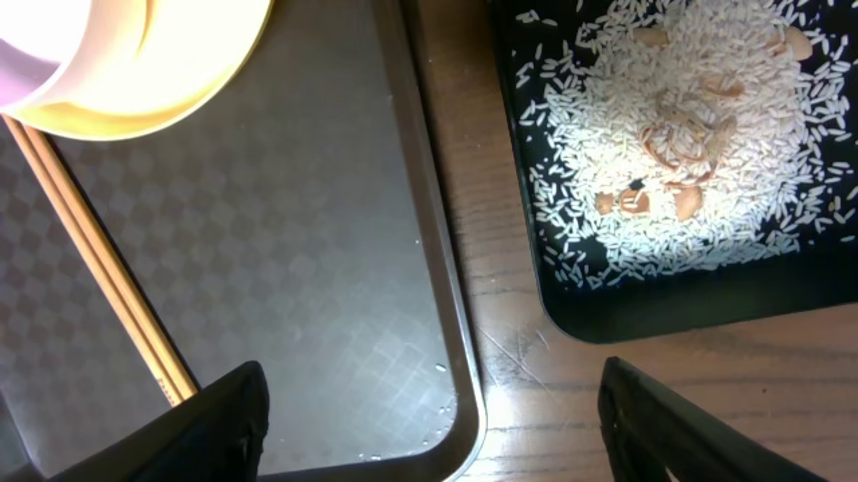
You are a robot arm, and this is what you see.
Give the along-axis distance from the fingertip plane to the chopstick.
Approx. 5.4 inches.
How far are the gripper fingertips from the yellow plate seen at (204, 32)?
Approx. 8.1 inches.
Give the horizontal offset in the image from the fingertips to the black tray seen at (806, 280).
Right by 6.6 inches.
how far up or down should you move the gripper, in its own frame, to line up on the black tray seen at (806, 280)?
Down by 1.0 inches.
